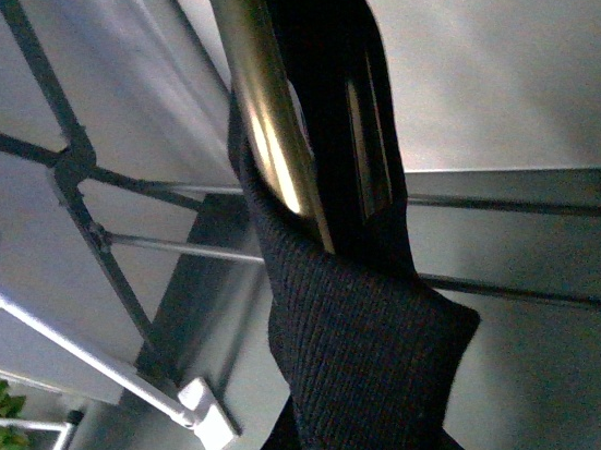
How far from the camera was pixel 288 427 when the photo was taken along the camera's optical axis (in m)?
0.063

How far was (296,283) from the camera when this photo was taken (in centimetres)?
6.8

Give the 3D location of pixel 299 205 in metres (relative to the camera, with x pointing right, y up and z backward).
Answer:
(0.000, 0.003, -0.077)

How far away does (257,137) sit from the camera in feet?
0.264

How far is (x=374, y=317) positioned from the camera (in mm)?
63

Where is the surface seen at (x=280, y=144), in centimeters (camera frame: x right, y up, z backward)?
(-0.4, 1.5, -7.9)

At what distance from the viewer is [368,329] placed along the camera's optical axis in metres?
0.063

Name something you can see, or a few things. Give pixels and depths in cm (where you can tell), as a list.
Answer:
- grey rack (72, 165)
- shiny metal bar (271, 122): 8.0 cm

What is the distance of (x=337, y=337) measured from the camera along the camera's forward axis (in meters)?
0.064

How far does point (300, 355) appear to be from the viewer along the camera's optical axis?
2.62 inches

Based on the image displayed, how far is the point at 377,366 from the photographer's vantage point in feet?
0.205
